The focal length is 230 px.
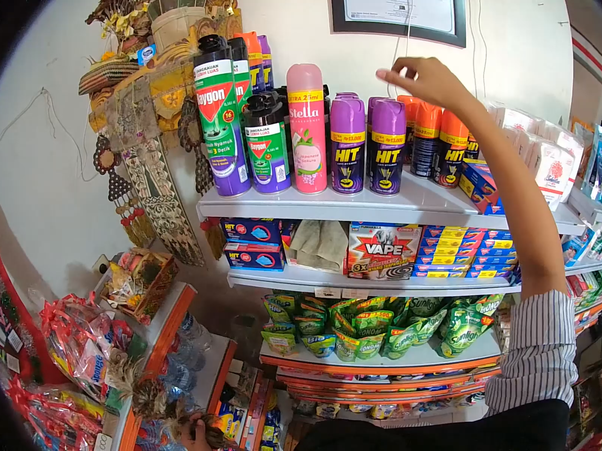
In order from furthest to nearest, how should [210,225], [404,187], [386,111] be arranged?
1. [210,225]
2. [404,187]
3. [386,111]

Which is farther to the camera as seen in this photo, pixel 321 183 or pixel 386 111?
pixel 321 183

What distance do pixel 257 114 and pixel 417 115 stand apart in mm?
278

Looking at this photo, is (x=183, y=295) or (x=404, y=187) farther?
(x=183, y=295)

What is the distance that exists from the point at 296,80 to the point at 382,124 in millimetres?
139

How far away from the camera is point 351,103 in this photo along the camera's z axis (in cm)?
29.4

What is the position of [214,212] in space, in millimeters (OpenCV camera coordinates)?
(-158, -24, 403)

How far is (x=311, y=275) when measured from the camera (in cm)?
49.4

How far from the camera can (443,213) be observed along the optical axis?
310 mm

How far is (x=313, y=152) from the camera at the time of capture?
1.105 feet

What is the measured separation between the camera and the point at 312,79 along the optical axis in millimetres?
283

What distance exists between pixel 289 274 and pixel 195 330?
0.48m

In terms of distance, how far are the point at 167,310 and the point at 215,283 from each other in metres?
0.75

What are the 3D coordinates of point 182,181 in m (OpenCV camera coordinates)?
(-0.494, -0.185, 0.857)

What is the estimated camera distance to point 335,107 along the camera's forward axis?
30.3cm

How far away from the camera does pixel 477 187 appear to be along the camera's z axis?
0.30 metres

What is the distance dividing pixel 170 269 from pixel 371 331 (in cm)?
58.9

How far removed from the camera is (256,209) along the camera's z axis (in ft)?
1.25

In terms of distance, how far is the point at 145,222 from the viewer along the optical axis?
2.005 ft

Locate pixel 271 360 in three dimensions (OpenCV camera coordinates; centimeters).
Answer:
(-11.4, 47.2, 70.8)

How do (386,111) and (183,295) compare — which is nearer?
(386,111)

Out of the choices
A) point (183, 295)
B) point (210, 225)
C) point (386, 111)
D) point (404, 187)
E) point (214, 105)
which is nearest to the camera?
point (386, 111)

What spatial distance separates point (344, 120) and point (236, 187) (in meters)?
0.22
